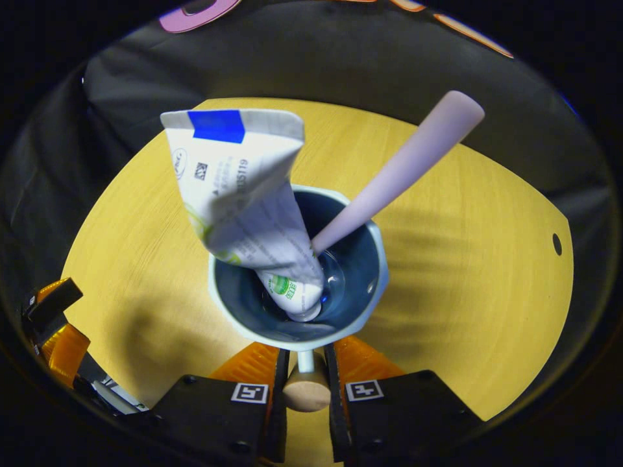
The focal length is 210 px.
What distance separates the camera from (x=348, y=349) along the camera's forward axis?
9.5 cm

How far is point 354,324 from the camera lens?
0.064m

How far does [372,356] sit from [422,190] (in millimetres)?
249

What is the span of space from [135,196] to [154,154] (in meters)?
0.136

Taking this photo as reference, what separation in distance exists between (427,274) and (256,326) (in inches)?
7.95

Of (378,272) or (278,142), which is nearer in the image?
(278,142)

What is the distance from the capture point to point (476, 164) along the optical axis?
10.82 inches

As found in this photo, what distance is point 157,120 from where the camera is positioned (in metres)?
0.443

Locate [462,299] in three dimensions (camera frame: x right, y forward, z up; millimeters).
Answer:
(177, 184, -85)

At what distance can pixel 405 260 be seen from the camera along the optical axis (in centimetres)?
21.5

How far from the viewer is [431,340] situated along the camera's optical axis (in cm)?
16.9

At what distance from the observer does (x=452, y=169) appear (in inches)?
10.57

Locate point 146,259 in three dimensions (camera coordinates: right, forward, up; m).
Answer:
(-0.237, 0.229, -0.041)

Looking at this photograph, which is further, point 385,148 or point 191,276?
point 385,148

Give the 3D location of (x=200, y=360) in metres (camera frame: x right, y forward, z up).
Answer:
(-0.128, 0.172, -0.166)

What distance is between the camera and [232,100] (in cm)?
40.5

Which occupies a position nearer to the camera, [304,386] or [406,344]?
[304,386]

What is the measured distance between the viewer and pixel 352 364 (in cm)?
7.7

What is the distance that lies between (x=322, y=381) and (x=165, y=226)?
29.8 centimetres

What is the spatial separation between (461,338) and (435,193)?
21.6 centimetres

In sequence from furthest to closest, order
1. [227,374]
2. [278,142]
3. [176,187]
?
[176,187] > [227,374] > [278,142]

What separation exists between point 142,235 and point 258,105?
386 millimetres

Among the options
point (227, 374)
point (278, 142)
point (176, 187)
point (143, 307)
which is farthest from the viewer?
point (176, 187)
